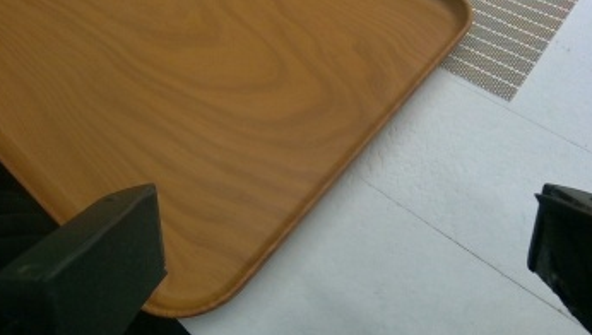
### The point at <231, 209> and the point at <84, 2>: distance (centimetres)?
20.1 cm

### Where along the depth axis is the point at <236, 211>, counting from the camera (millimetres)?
185 mm

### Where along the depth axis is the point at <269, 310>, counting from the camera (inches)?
6.4 in

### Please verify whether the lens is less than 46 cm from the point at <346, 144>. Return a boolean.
true

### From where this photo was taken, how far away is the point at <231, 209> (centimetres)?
18.5 cm

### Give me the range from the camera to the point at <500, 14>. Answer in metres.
0.252 m

